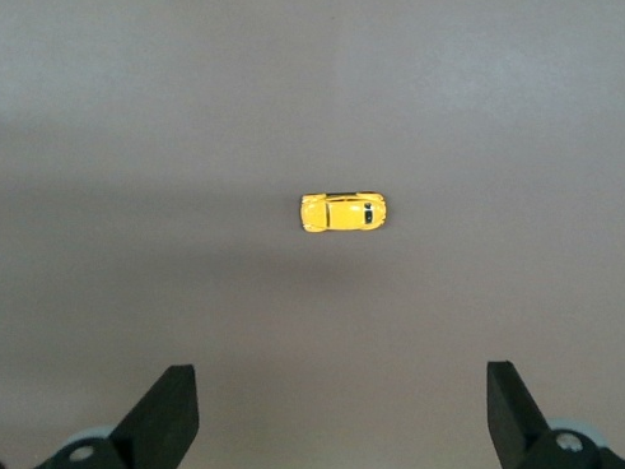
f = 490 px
The maximum extent of the car is roughly 0.103 metres.
The estimated width of the car is 0.045 metres.
